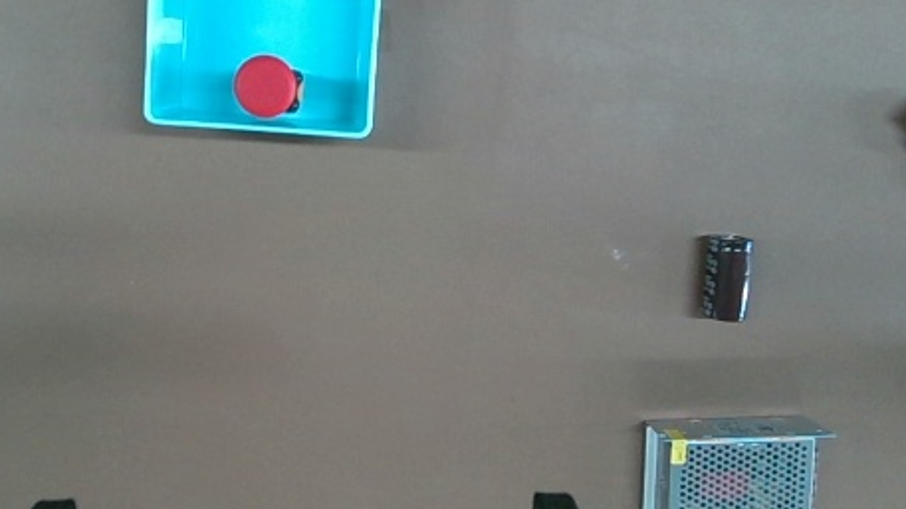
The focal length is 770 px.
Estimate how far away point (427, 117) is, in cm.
56.0
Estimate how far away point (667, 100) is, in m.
0.56
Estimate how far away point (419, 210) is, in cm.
56.9
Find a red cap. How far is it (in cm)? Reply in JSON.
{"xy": [266, 86], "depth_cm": 47.6}
